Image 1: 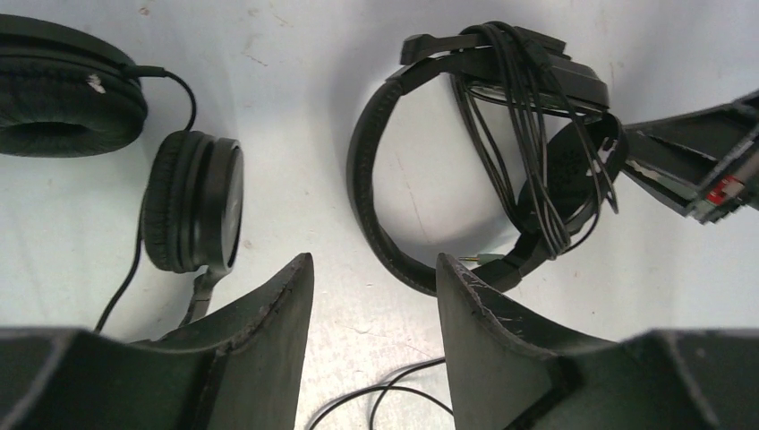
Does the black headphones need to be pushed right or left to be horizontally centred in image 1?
right

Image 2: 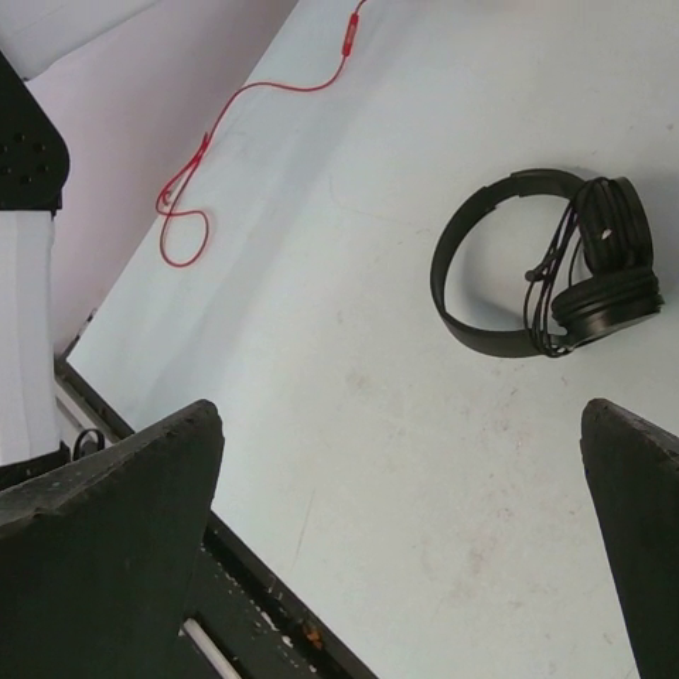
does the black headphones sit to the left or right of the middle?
right

